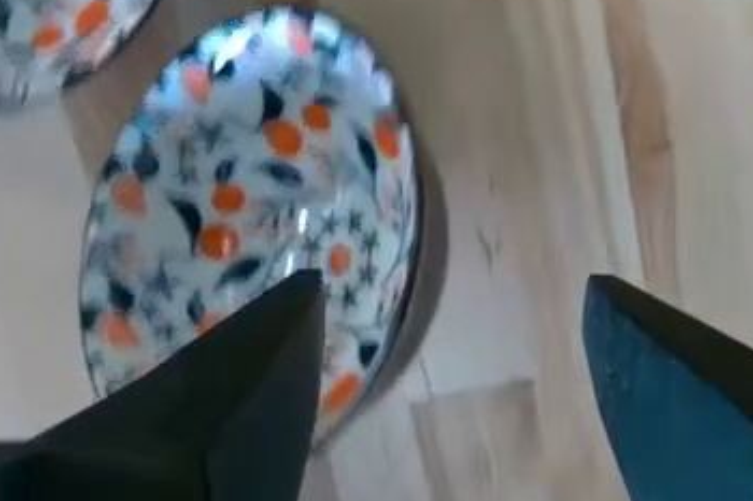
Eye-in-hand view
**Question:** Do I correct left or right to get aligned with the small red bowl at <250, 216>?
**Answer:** left

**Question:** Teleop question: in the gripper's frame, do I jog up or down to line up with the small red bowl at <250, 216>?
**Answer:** down

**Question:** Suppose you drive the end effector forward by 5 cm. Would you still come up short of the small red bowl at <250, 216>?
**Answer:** yes

